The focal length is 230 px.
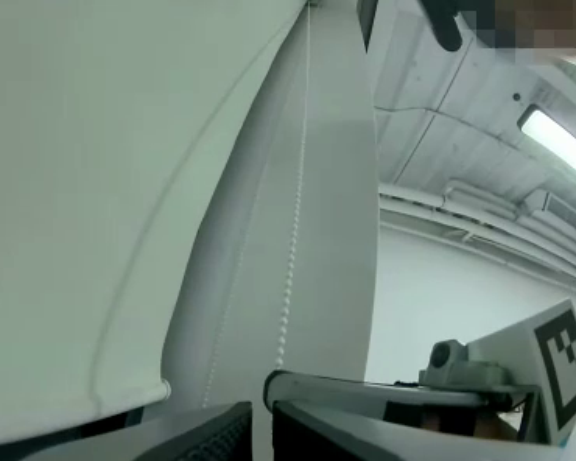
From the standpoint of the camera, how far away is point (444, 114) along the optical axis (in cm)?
155.3

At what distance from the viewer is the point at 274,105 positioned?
0.437 m

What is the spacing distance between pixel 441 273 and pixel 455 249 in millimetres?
360

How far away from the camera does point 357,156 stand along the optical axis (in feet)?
1.203

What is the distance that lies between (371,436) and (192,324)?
23.1 centimetres

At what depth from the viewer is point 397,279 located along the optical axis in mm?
2039

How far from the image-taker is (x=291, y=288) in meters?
0.258

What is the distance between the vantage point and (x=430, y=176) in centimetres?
206.1

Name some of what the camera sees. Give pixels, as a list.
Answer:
- chain (293,254)

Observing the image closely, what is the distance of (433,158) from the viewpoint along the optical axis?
6.206 ft

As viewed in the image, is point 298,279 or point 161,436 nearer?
point 161,436

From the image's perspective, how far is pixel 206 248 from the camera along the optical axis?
0.930 ft

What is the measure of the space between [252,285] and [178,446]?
0.695 feet

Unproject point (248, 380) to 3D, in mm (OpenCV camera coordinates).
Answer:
(-39, 152, 203)

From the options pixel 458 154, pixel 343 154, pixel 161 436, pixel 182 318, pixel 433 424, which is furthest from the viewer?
pixel 458 154

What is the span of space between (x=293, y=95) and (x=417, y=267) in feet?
7.047

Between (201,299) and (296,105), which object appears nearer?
(201,299)

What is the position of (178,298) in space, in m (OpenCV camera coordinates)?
(-0.130, 0.076, 0.250)
